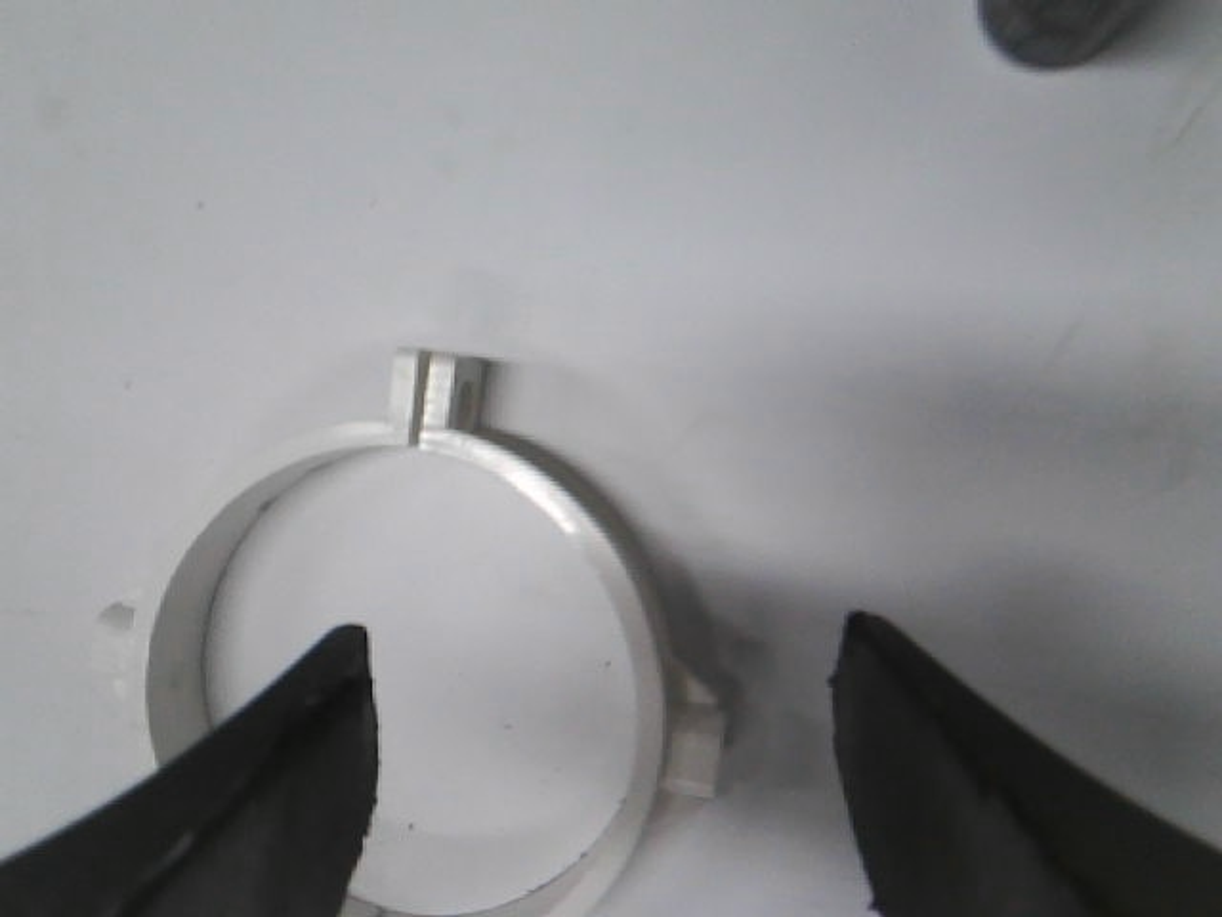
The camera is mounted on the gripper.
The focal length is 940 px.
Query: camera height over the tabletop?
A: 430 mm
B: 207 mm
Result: B
